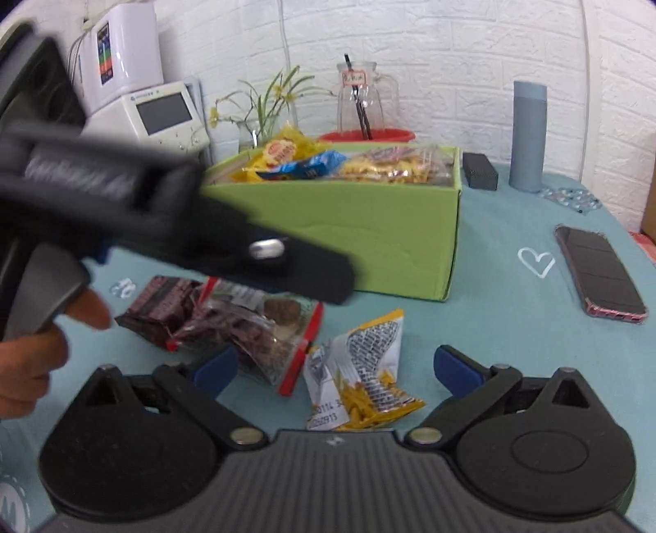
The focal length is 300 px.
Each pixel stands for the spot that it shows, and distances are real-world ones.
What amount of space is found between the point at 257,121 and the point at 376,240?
1.682 ft

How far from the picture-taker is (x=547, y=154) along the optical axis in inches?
19.77

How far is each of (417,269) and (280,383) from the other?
0.407 feet

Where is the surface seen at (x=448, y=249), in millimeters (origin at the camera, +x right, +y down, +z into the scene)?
(74, -15, 198)

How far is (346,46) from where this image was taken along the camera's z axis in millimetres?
531

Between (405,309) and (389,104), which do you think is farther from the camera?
(389,104)

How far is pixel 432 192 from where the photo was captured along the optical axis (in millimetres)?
180

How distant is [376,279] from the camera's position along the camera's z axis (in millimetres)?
236

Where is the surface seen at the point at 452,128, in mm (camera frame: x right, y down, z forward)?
(238, -303, 561)

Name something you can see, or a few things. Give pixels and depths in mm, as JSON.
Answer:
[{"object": "flower vase", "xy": [262, 127], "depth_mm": 577}, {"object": "black case", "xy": [479, 176], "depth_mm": 426}, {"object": "red basket", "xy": [369, 135], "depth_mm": 557}, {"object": "yellow-and-white snack packet", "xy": [365, 377], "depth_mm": 140}, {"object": "phone", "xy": [598, 274], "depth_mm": 217}, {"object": "grey bottle", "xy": [529, 135], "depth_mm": 380}]

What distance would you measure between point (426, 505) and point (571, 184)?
2.134 feet

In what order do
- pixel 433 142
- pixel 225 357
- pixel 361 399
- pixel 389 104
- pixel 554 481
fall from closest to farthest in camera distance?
pixel 554 481, pixel 225 357, pixel 361 399, pixel 389 104, pixel 433 142

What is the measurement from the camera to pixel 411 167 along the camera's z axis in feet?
0.754

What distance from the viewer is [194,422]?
0.197ft

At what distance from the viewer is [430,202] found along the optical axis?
0.606ft

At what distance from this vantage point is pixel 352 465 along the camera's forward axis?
0.157 ft

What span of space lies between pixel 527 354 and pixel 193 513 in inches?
8.10

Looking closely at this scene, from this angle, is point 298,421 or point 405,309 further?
point 405,309
